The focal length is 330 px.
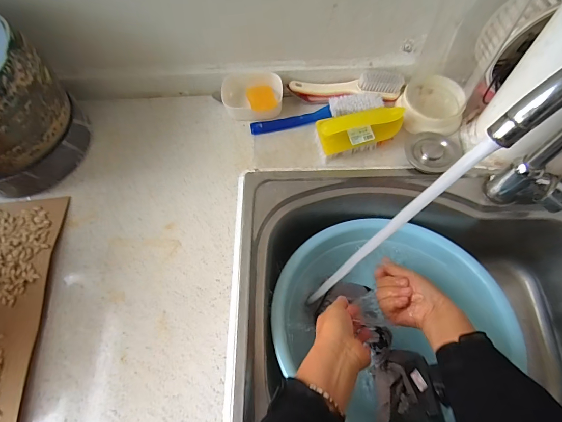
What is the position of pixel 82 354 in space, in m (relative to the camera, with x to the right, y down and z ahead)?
(-0.267, 0.192, 0.447)

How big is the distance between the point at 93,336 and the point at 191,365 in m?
0.14

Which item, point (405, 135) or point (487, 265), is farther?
point (487, 265)

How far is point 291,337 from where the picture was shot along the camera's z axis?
51.2 centimetres

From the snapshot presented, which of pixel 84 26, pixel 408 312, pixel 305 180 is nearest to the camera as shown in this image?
pixel 408 312

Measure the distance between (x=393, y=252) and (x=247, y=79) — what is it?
414mm

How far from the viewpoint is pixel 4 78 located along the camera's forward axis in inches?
17.06

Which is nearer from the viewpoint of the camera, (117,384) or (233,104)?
(117,384)

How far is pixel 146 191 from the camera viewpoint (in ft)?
1.80

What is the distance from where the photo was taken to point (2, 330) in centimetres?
46.0

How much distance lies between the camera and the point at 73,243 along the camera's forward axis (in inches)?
20.29

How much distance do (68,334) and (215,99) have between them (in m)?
0.44

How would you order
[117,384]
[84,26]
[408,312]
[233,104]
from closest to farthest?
1. [117,384]
2. [408,312]
3. [233,104]
4. [84,26]

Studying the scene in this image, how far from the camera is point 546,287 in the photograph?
590 mm

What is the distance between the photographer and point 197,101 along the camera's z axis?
62.4 centimetres

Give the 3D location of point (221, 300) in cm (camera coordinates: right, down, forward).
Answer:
(-8.4, 12.7, 47.2)

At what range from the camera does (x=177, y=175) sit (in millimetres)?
560

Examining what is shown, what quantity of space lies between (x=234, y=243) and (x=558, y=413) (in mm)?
398

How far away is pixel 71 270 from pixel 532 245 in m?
0.75

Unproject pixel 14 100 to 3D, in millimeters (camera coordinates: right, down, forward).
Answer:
(-358, -149, 447)

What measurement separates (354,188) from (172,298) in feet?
1.07

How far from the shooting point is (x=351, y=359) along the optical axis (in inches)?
14.54
